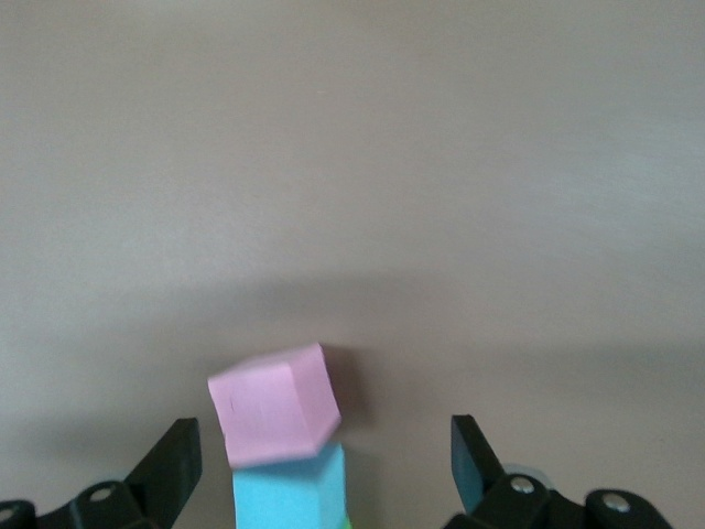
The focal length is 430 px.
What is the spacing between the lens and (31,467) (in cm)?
40.9

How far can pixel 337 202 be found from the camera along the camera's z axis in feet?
1.047

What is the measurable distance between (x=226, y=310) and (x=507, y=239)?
0.223 m

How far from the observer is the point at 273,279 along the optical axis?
1.101 feet

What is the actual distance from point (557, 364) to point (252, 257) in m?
0.237

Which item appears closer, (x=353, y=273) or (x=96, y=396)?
(x=353, y=273)

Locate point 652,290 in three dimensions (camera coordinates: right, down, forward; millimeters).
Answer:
(192, 16, 273)

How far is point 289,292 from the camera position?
333mm

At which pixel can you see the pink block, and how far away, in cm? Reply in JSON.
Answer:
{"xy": [273, 405], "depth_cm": 27.0}

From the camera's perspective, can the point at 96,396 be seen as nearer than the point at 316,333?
No

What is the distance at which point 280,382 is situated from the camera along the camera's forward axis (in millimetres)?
268

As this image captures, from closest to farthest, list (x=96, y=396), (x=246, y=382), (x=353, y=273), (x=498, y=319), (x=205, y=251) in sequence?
(x=246, y=382), (x=498, y=319), (x=353, y=273), (x=205, y=251), (x=96, y=396)

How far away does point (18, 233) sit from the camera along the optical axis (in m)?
0.395

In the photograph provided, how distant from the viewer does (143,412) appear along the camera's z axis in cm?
37.4

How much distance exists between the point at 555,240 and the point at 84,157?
39.1 cm

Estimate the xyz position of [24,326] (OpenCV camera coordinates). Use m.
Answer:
(-0.314, 0.057, 0.401)

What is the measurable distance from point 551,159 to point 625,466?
212 mm

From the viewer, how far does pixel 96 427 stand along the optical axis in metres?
0.388
